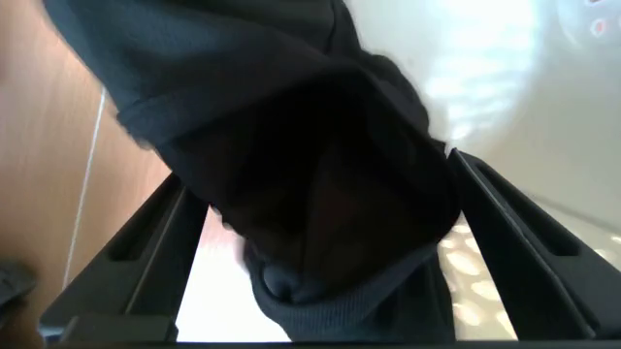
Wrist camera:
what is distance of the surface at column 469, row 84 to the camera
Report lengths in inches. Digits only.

15.2

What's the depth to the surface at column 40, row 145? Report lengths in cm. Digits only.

44.1

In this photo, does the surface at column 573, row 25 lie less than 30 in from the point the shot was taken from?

Yes

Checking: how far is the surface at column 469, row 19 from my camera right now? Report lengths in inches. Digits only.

14.6

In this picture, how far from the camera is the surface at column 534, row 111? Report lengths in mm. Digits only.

331

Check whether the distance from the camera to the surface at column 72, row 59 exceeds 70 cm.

No

